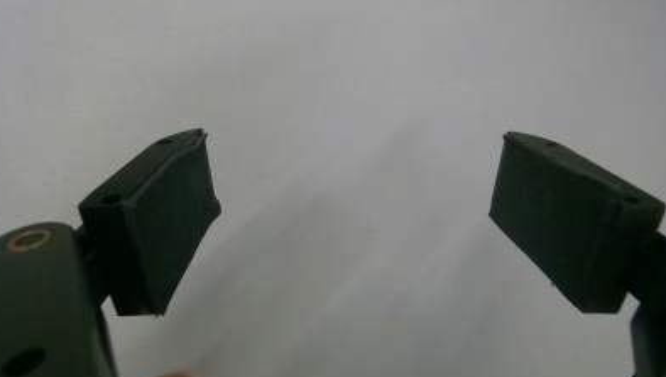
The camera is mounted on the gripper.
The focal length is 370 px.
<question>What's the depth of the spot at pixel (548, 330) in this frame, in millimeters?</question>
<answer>About 131 mm</answer>
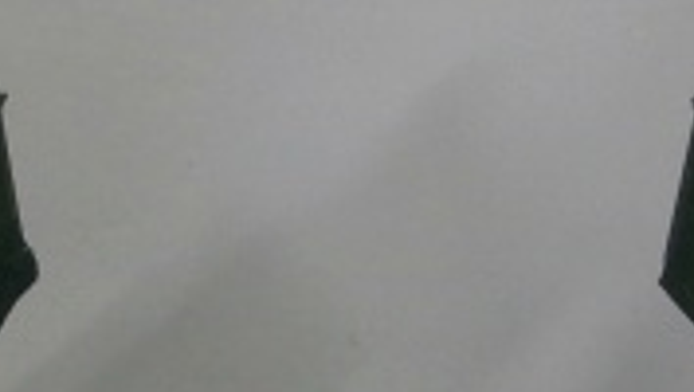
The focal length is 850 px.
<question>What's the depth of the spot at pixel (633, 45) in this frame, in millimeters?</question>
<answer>About 171 mm</answer>
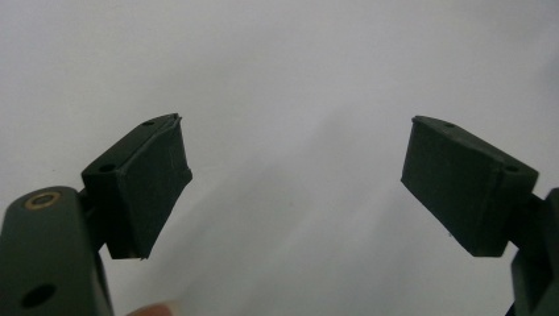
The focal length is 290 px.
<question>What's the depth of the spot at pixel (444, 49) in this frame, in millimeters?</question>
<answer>About 179 mm</answer>
